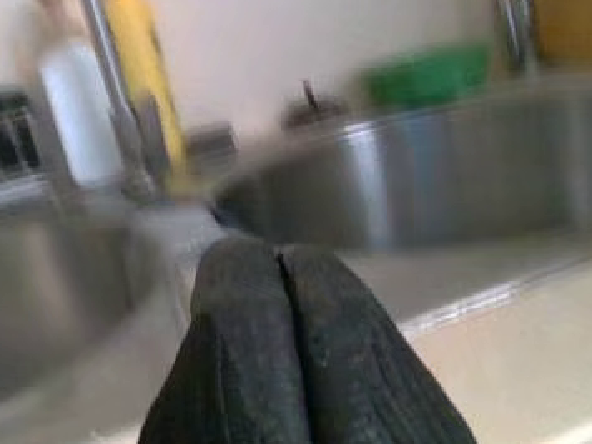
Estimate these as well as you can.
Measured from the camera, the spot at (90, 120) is 60.4 cm away.
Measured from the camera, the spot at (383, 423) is 6.4 cm away.
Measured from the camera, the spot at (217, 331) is 6.8 cm away.
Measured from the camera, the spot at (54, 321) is 56.4 cm away.
